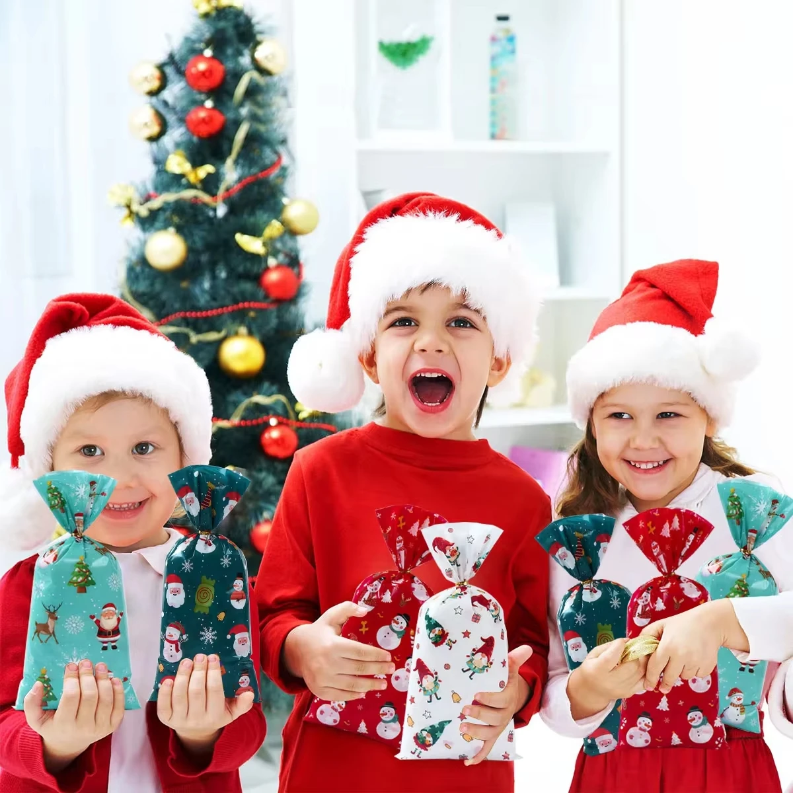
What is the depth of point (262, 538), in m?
2.568
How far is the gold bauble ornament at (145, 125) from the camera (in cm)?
256.1
